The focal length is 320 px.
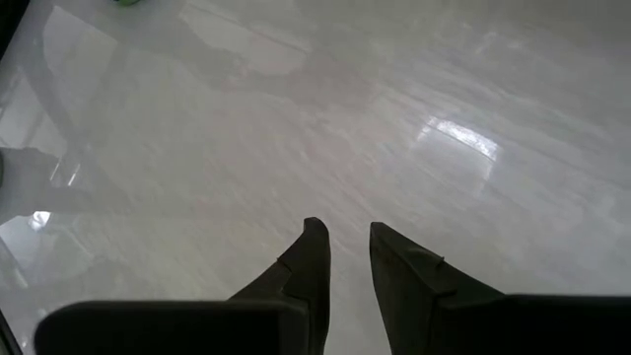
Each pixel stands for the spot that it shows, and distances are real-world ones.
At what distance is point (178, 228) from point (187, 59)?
0.473 ft

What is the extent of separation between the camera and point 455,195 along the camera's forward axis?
0.571 ft

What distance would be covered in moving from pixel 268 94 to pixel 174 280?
0.160m

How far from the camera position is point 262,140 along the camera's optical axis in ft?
0.755

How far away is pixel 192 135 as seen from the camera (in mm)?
258

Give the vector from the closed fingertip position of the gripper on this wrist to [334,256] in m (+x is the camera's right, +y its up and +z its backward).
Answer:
(-0.002, -0.030, -0.087)

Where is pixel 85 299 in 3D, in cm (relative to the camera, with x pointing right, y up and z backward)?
(-21.1, -10.8, -28.1)

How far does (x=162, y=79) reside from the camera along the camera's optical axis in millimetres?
283

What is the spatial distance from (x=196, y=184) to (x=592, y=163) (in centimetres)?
24.8

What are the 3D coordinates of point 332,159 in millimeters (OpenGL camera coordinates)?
(8, 12, -206)

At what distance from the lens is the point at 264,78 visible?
0.238m

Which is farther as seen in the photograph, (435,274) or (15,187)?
(15,187)

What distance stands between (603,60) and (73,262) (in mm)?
421

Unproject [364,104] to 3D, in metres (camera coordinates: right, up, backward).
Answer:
(0.028, 0.047, -0.203)

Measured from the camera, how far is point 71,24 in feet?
1.170

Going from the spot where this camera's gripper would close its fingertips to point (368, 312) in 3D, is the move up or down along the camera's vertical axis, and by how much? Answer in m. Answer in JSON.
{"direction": "down", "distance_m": 0.059}

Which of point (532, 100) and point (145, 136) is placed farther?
point (145, 136)

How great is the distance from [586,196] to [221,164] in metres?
0.223

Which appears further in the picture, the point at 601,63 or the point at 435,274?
the point at 601,63

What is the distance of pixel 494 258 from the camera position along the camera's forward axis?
0.163 metres

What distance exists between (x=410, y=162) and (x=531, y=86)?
74mm

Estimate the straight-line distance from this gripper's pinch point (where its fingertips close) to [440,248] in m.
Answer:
0.087

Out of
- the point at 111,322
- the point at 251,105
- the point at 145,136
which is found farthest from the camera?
the point at 145,136

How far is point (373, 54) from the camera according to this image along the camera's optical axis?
0.676ft

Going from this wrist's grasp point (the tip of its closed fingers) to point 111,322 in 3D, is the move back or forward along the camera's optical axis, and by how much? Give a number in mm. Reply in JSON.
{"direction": "back", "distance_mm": 74}

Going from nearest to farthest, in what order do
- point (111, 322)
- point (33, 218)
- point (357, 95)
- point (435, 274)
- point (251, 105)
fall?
point (111, 322) < point (435, 274) < point (357, 95) < point (251, 105) < point (33, 218)

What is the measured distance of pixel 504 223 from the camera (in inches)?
6.42
